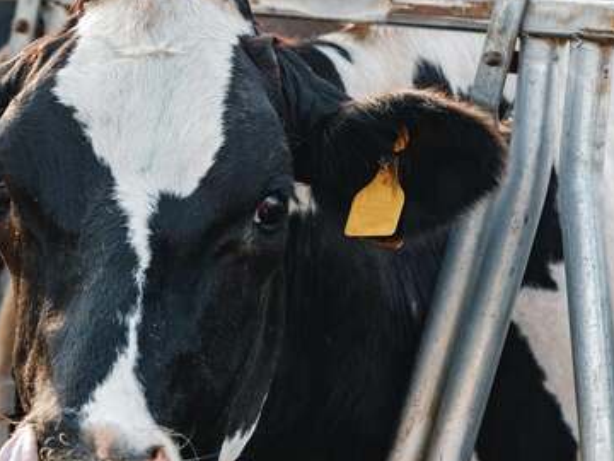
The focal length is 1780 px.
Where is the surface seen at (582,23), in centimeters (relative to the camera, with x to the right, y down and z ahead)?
(53, -40, 347)

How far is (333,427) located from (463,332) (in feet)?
1.13

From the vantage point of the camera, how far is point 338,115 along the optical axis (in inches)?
132

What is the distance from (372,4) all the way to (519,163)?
1.67 feet

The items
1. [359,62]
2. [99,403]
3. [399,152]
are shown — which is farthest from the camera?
[359,62]

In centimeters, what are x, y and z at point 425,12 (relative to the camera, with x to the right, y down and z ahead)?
(24, -45, 370)

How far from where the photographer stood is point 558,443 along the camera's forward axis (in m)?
3.79

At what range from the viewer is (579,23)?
3.47 m

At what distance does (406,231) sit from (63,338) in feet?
2.67

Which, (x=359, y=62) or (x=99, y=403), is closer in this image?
(x=99, y=403)

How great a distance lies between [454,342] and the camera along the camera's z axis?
3.56 meters

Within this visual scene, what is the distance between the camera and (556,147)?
146 inches

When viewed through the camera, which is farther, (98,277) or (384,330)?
(384,330)

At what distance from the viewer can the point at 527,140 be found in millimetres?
3540

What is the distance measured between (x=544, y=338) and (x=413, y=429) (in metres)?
0.45

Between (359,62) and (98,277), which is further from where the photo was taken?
(359,62)

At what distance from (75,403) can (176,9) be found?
0.90 meters

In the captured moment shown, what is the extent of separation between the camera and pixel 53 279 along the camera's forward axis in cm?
304

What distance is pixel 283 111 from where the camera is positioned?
11.1 ft

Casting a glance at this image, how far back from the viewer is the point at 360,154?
3.36m

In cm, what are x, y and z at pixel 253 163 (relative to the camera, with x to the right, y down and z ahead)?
(-9, -12, 313)

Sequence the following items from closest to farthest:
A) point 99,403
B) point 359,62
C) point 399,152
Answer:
point 99,403
point 399,152
point 359,62

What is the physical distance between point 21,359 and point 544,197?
43.5 inches
